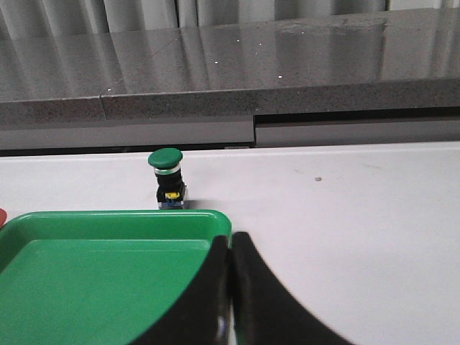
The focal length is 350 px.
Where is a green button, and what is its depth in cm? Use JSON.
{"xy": [165, 158], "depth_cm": 38.7}
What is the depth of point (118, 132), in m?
0.569
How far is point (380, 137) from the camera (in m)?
0.532
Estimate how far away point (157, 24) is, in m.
1.023
